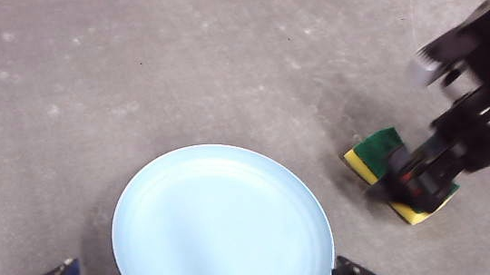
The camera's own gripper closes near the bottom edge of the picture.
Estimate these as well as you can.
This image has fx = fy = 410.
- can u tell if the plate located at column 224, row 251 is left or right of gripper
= right
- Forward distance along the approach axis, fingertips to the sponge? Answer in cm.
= 31.4
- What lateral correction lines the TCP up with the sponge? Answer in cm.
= right: 17.2
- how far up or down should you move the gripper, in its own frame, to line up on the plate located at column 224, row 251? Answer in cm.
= down: 11.7
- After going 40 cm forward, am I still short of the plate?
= No
